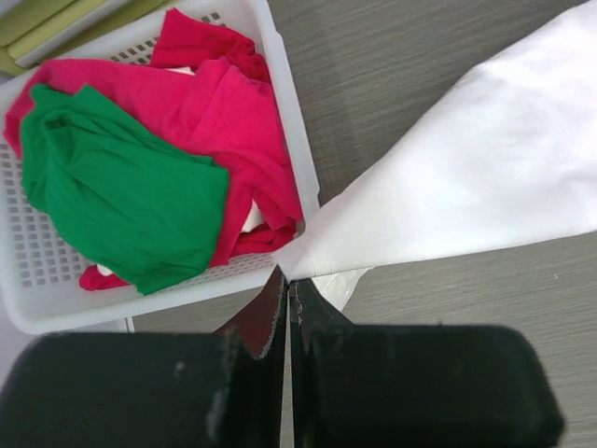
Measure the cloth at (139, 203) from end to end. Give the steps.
True span: about 22.4 cm
Endpoints: (21, 133), (215, 248)
Span in pixels = sqrt((215 - 21)^2 + (248 - 133)^2) = 226 px
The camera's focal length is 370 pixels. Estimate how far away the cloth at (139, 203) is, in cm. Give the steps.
Depth = focal length * true span / span in pixels = 370 * 22.4 / 226 = 36.7 cm
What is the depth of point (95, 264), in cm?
45.5
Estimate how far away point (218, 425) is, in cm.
3.0
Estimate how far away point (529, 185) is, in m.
0.27
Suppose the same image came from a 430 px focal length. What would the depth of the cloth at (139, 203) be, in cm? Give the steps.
Depth = focal length * true span / span in pixels = 430 * 22.4 / 226 = 42.6 cm
